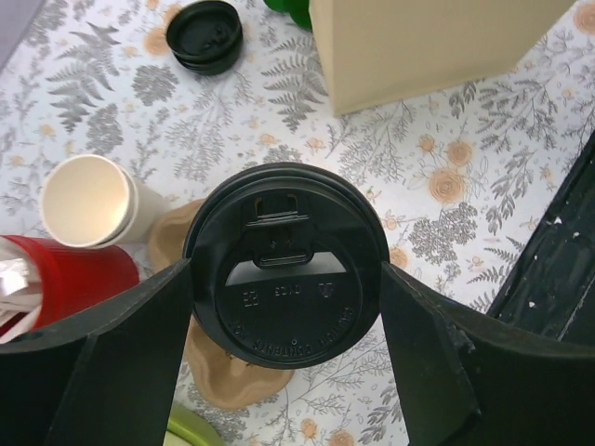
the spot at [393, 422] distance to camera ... 15.9 inches
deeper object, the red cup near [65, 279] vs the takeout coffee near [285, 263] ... the red cup
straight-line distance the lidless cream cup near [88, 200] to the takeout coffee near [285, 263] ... 11.3 inches
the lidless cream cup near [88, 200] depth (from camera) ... 13.8 inches
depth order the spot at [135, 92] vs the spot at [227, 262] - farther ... the spot at [135, 92]
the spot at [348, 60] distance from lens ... 12.6 inches
